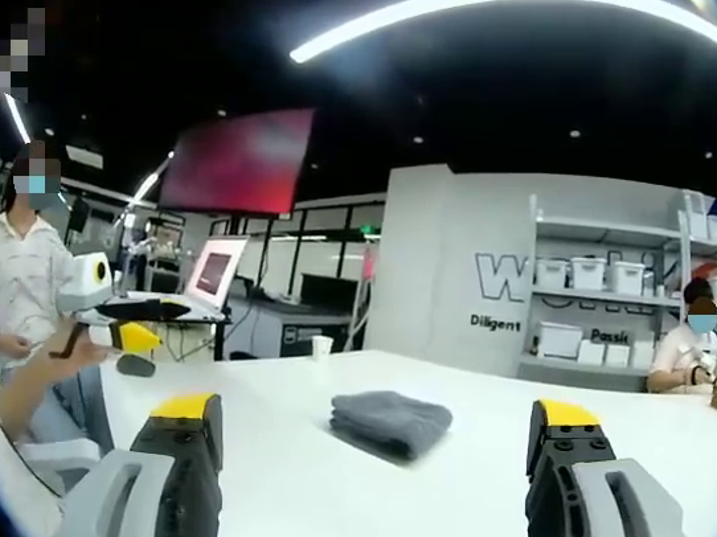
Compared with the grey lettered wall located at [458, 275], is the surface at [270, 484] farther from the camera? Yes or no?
no

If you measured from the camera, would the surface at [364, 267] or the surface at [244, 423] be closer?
the surface at [244, 423]

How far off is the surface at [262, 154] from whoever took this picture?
about 0.75 m

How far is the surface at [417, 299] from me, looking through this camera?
about 2.87 m

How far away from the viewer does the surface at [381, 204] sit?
about 4.20 m

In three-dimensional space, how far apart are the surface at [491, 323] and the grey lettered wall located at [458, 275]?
about 0.63 m

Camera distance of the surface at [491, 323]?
about 2.59 m

